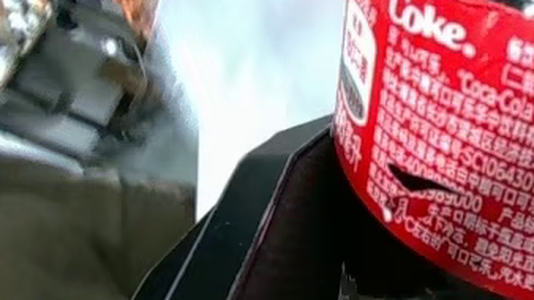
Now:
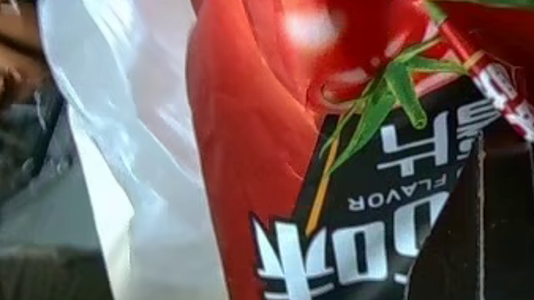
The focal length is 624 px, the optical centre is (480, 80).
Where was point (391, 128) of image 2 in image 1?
out of view
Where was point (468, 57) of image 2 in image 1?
moved
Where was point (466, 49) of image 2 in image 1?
moved
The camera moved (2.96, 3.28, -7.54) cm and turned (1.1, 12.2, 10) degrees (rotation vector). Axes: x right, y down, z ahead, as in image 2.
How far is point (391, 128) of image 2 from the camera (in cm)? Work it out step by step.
In image 1: out of view, so can't triangulate
Depth: about 9.2 cm
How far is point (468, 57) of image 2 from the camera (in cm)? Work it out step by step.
In image 1: it moved, so can't triangulate
Depth: about 7.8 cm
